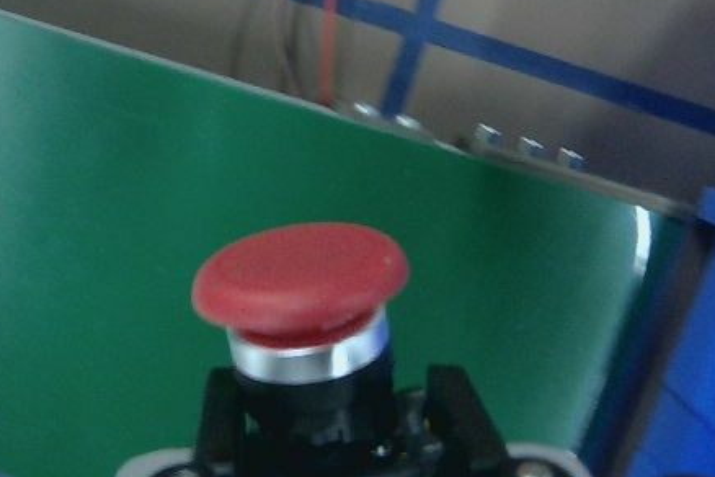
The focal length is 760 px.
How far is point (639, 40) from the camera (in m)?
0.309
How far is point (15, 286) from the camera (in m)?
0.247
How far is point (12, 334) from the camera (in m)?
0.248
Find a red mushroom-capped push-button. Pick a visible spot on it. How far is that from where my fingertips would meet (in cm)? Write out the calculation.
Where the fingertips would meet: pixel (335, 412), depth ≈ 16.0 cm
Red mushroom-capped push-button: pixel (293, 286), depth ≈ 14.3 cm
Ahead = object depth − fingertip depth = 14.3 − 16.0 = -1.7 cm
Right of the fingertips ≈ -0.9 cm
Down from the fingertips ≈ -3.0 cm
Distance = √(ahead² + right² + down²) = √((-1.7)² + (-0.9)² + (-3.0)²) = 3.6 cm
